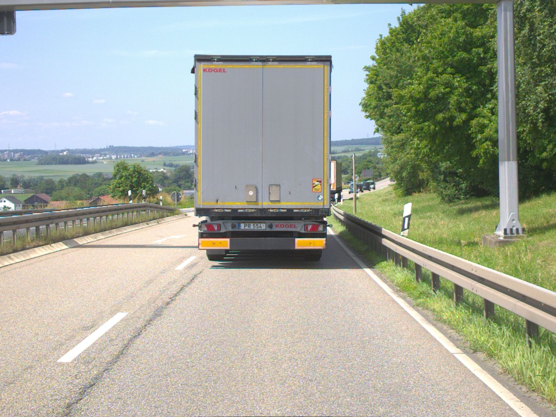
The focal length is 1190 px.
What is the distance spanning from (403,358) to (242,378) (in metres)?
1.88

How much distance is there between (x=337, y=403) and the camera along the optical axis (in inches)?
337

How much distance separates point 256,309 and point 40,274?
728 centimetres

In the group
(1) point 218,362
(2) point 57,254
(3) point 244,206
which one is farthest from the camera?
(2) point 57,254

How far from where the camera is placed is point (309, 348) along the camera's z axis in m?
11.6

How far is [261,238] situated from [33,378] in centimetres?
1293

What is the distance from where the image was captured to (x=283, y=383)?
9.52 metres

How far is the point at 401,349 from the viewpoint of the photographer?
11532 mm

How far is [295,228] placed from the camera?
2177 centimetres

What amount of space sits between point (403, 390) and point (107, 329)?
4856 mm

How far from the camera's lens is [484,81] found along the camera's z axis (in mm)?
45141

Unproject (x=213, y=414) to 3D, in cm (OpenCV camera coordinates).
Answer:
(-44, 140, 816)

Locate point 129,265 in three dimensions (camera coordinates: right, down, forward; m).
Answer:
(-2.95, 1.12, 23.53)

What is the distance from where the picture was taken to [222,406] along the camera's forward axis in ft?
27.5

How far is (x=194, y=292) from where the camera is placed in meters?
17.7

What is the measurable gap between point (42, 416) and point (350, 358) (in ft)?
12.0

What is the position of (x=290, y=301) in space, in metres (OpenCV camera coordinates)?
(0.17, 1.26, 16.24)

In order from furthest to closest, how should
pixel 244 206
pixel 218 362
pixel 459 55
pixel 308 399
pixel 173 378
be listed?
pixel 459 55 > pixel 244 206 > pixel 218 362 > pixel 173 378 > pixel 308 399

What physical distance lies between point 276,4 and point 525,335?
19147mm

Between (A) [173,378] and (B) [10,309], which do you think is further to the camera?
(B) [10,309]

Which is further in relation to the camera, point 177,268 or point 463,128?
point 463,128

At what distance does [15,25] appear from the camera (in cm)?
2994
